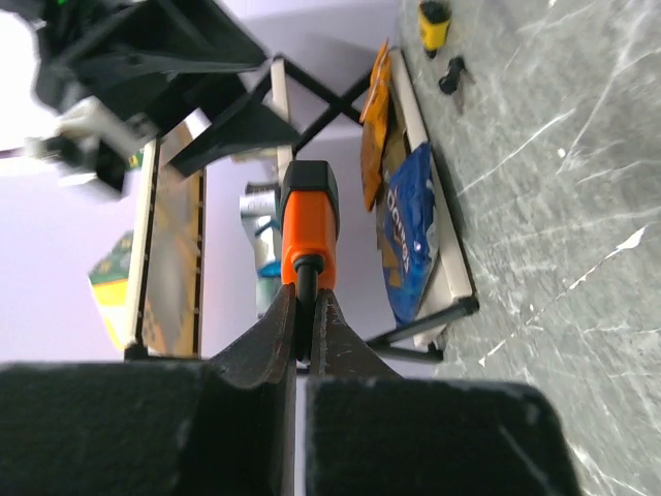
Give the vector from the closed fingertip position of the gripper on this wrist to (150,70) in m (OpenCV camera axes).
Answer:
(-0.108, -0.132, 0.105)

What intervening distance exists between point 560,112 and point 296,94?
0.647 meters

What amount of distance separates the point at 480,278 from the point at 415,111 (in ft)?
0.976

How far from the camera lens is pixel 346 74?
856mm

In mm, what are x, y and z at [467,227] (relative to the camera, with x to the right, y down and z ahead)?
(171, -28, 500)

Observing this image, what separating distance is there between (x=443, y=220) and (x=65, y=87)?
1.415ft

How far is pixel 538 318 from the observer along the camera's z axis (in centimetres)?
35.6

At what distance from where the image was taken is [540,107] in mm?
314

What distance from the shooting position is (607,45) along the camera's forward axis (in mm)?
239

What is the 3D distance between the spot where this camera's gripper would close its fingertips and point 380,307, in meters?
0.725

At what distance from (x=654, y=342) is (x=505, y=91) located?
0.790 feet

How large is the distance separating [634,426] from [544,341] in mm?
100

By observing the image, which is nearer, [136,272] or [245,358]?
[245,358]

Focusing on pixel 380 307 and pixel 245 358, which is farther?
pixel 380 307

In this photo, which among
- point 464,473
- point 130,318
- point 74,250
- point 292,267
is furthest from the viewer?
point 74,250

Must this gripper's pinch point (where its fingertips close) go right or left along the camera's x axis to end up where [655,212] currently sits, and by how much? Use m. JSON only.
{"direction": "right", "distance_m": 0.185}

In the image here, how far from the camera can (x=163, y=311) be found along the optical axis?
55.3cm

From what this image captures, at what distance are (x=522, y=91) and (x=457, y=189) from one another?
0.629 feet

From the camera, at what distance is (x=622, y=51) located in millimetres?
229

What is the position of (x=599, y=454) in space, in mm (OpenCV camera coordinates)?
(197, 148, 291)

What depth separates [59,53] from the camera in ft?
1.051

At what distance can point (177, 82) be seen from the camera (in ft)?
1.039

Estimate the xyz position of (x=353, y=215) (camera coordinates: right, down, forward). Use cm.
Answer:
(5.6, -8.1, 93.0)

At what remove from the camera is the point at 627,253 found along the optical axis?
24.3 centimetres

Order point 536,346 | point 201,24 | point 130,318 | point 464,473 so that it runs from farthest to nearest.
point 130,318
point 536,346
point 201,24
point 464,473

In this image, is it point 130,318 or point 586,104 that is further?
point 130,318

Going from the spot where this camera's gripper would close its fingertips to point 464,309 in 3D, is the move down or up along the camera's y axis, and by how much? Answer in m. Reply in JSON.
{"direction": "down", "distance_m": 0.054}
